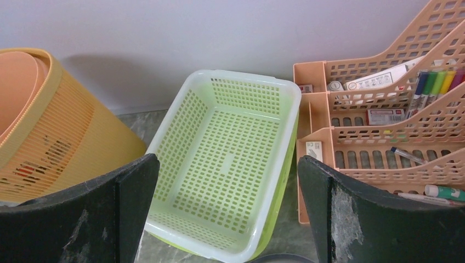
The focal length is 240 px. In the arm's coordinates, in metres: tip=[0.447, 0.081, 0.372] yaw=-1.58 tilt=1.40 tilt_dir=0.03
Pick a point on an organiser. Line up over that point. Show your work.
Organiser: pixel (428, 134)
Spot straight below the gripper: (273, 226)
Offset right in the picture ≈ 0.286 m
Offset up in the picture ≈ 0.149 m
Picture right, in the arm's axes = (cos(yaw), sin(yaw)) = (cos(-1.58), sin(-1.58)) = (-0.009, -1.000)
Picture up, in the arm's axes = (-sin(yaw), cos(yaw)) = (1.000, -0.009)
Move = offset right · picture right + offset up · picture up = 0.286 · (-0.009, -1.000) + 0.149 · (1.000, -0.009) = (0.146, -0.287) m
New position = tip + move = (0.447, 0.081) + (0.146, -0.287) = (0.593, -0.206) m
Length of the move = √(0.146² + (-0.287)²) = 0.322 m
Lined up before the move (within 0.02 m)? 0.322 ≥ 0.02, so no
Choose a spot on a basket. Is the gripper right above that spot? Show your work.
Basket: pixel (221, 147)
Spot straight below the gripper: (273, 226)
Offset right in the picture ≈ -0.114 m
Offset up in the picture ≈ 0.187 m
Picture right, in the arm's axes = (cos(yaw), sin(yaw)) = (cos(-1.58), sin(-1.58)) = (-0.009, -1.000)
Picture up, in the arm's axes = (-sin(yaw), cos(yaw)) = (1.000, -0.009)
Move = offset right · picture right + offset up · picture up = -0.114 · (-0.009, -1.000) + 0.187 · (1.000, -0.009) = (0.188, 0.112) m
New position = tip + move = (0.447, 0.081) + (0.188, 0.112) = (0.635, 0.193) m
Length of the move = √(0.188² + 0.112²) = 0.219 m
Lined up (within 0.02 m)? 0.219 ≥ 0.02, so no
